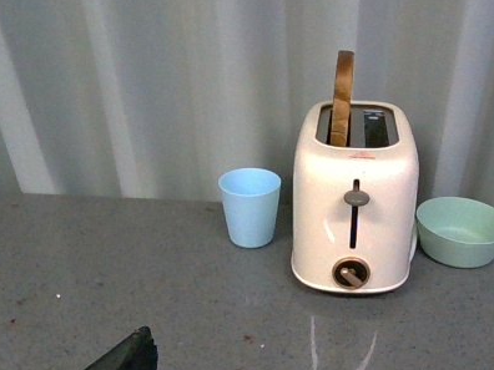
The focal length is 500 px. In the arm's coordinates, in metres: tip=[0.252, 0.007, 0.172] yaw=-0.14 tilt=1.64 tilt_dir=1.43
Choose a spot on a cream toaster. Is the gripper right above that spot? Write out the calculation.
Cream toaster: pixel (356, 185)
Spot straight below the gripper: below the picture
Error right in the picture ≈ 0.035 m
Error up in the picture ≈ 0.367 m
Picture right, in the arm's axes = (cos(yaw), sin(yaw)) = (cos(-0.14), sin(-0.14)) = (0.990, -0.140)
Picture up, in the arm's axes = (-sin(yaw), cos(yaw)) = (0.140, 0.990)
Move = error right × picture right + error up × picture up = 0.035 × (0.990, -0.140) + 0.367 × (0.140, 0.990) = (0.086, 0.358) m
Target = tip + move = (0.252, 0.007) + (0.086, 0.358) = (0.338, 0.365) m
Distance to move = √(0.086² + 0.358²) = 0.368 m
Lined up (within 0.02 m)? 0.368 ≥ 0.02, so no
